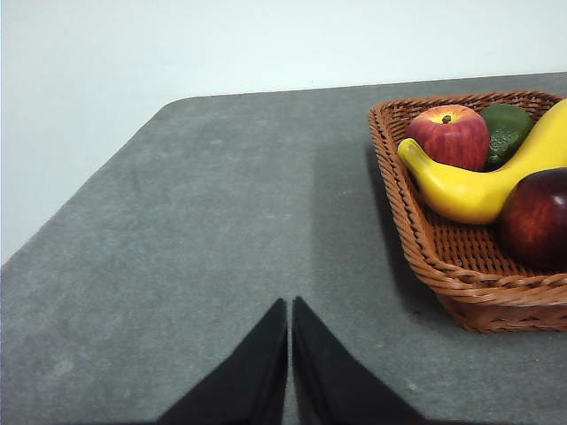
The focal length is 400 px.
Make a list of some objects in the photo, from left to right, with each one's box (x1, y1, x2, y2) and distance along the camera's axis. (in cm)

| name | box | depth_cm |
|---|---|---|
| brown wicker basket | [369, 90, 567, 332] | 19.8 |
| yellow banana | [398, 99, 567, 224] | 29.2 |
| dark red apple | [406, 104, 490, 171] | 32.3 |
| green avocado | [479, 104, 533, 171] | 36.2 |
| dark red apple | [500, 167, 567, 271] | 25.4 |

